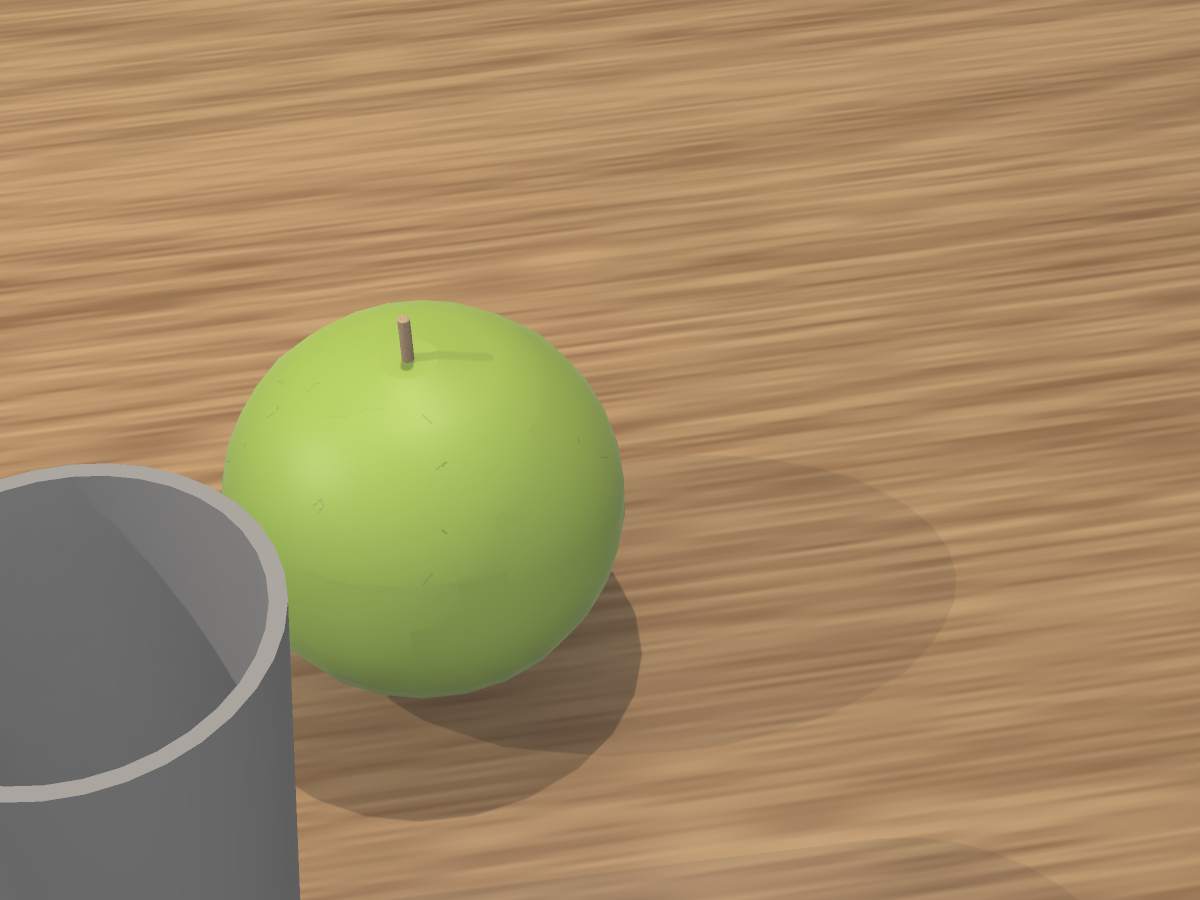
Prompt: camera to the spot at pixel (496,512) longer than camera to the spot at pixel (773,49)?
Response: No.

Prompt: I'd like the distance from the camera to the spot at pixel (200,351). [cm]
Response: About 59.7 cm.

Prompt: dist the spot at pixel (3,548) to the spot at pixel (197,714) in cm?
Response: Straight line: 4.9 cm.

Prompt: Let me know the depth of the spot at pixel (58,542). [cm]
Response: Its depth is about 40.6 cm.

